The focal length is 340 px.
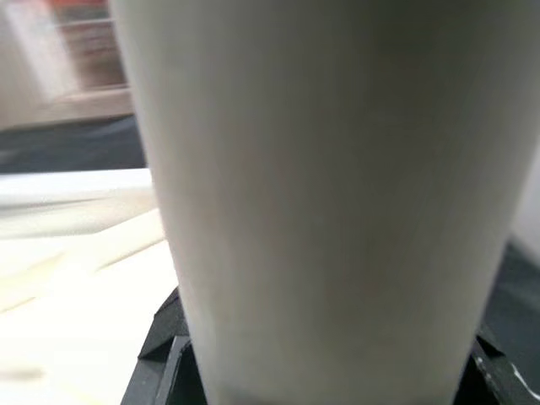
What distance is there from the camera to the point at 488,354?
65mm

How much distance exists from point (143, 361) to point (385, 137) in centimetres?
5.7

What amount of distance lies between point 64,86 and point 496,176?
101.9cm

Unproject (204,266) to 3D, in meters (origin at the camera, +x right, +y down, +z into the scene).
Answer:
(-0.011, 0.011, 0.056)

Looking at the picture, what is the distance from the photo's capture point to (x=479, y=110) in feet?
0.14

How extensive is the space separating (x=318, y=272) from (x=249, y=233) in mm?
12

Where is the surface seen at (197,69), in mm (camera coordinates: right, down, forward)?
(-9, -16, 41)

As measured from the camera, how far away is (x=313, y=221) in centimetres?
4.7

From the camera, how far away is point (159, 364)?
63mm

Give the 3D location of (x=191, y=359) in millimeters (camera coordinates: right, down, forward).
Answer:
(-15, 31, 65)

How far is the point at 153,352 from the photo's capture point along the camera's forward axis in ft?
0.21

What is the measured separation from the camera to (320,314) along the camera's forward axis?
5.4 cm

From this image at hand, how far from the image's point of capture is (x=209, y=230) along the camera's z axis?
0.05 metres

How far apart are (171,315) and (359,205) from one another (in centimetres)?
4.7

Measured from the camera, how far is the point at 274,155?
0.143 ft

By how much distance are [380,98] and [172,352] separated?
56 millimetres

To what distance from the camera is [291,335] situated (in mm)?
57
